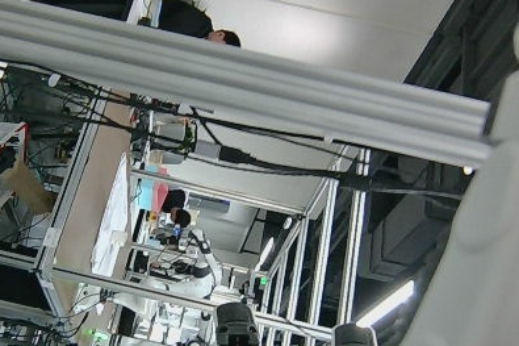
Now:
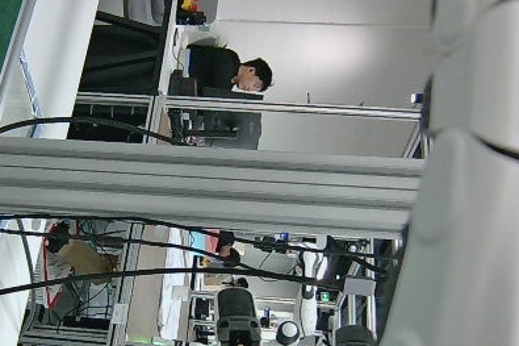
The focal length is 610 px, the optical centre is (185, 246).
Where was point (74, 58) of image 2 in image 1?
out of view
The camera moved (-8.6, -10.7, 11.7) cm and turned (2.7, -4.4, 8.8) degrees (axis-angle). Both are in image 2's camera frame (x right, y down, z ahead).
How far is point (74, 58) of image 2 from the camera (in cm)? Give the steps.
Match in image 1: out of view, so can't triangulate
Estimated depth ~ 144.1 cm
